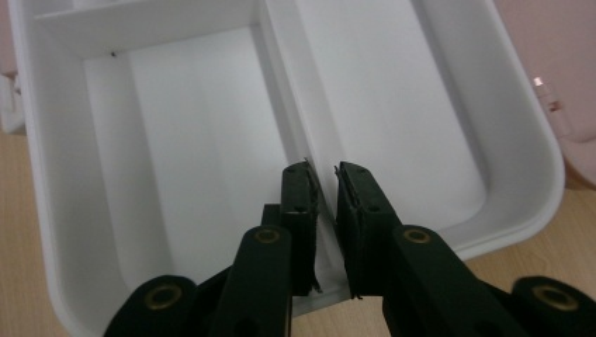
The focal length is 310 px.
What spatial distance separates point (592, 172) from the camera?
13.9 cm

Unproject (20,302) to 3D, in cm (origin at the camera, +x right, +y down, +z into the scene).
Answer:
(-17.6, 8.5, 19.3)

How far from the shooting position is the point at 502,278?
8.69 inches

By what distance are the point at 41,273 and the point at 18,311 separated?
2.4 centimetres

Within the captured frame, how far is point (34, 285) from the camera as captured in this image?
19.6 centimetres

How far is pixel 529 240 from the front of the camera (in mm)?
228

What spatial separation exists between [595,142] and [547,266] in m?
0.125

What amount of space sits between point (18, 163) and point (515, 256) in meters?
0.362

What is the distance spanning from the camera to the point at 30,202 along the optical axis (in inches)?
8.17

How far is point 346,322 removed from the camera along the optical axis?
0.678 ft

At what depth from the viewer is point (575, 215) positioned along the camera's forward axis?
235 mm

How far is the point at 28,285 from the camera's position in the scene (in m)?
0.196

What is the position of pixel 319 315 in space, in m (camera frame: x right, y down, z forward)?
(0.015, 0.099, 0.205)

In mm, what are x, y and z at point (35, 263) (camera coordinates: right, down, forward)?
(-172, 63, 199)

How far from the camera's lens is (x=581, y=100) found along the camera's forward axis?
15.9 centimetres
